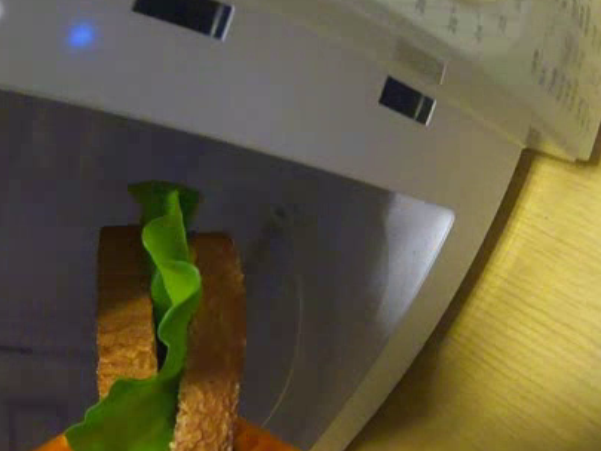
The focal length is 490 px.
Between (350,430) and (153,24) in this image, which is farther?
(350,430)

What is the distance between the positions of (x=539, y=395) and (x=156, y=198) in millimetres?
188

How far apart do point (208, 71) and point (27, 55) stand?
4.0 cm

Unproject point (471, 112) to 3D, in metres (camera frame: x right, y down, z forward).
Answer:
(0.060, -0.042, 0.150)

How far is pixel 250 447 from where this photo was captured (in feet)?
0.376

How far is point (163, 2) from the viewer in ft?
0.281

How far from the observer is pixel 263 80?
10.7 cm

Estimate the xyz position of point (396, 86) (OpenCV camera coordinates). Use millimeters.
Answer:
(30, -44, 131)

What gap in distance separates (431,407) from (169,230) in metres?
0.182

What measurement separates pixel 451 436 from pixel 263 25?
0.717 ft

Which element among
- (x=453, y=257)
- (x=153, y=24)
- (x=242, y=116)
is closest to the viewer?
(x=153, y=24)

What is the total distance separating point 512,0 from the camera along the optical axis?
0.100m

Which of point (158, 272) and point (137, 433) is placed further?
point (158, 272)

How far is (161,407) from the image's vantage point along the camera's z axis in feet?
0.329

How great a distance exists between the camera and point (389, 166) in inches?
5.69

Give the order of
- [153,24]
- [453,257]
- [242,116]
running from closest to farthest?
[153,24]
[242,116]
[453,257]

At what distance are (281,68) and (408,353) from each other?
0.167 meters

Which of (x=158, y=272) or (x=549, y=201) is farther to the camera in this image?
(x=549, y=201)

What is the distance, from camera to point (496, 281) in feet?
0.709

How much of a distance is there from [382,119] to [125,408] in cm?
10.9

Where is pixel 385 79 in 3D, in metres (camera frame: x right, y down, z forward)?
(0.026, -0.045, 0.127)

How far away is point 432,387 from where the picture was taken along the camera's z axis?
0.228 meters

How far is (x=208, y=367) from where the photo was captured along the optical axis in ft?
0.354
